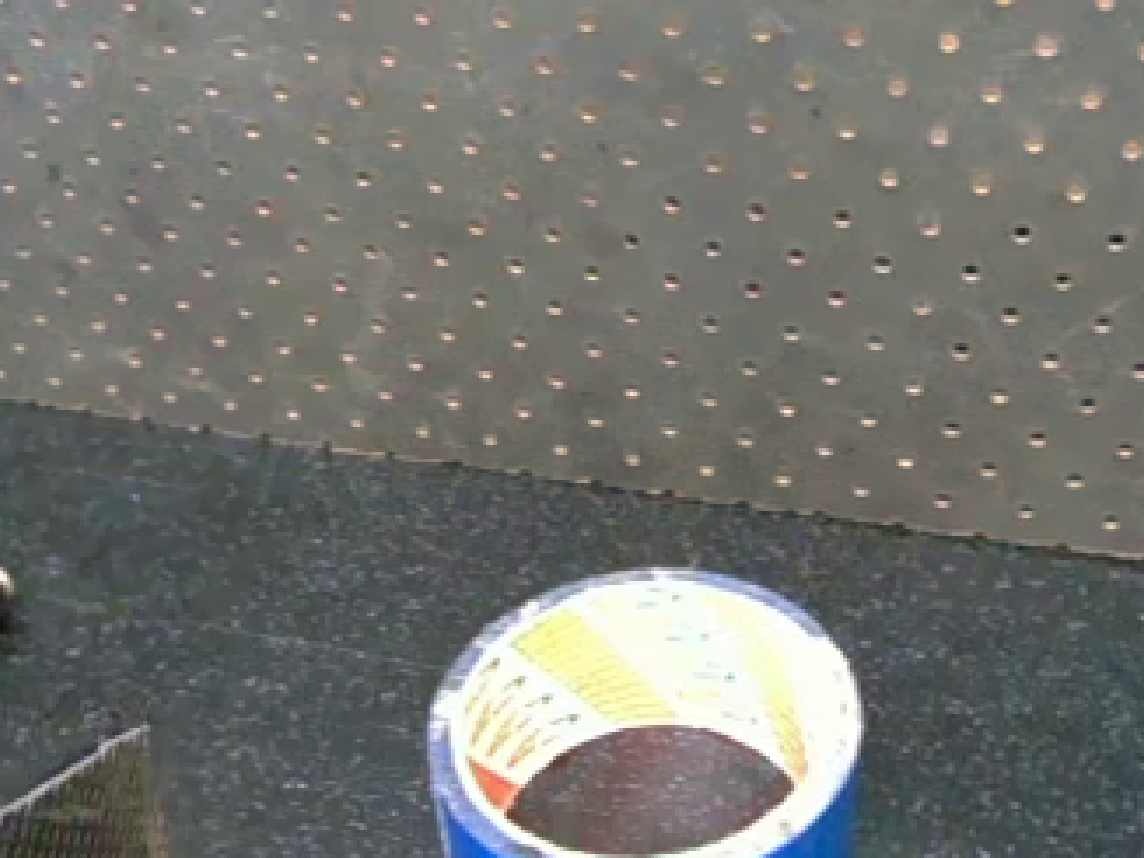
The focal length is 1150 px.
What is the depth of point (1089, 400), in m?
0.34
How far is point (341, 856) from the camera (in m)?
0.27
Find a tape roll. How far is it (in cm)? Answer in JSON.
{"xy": [655, 688], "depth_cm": 29.1}
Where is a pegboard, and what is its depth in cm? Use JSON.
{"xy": [1131, 173], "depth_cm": 31.0}
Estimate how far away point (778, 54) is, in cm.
32.2
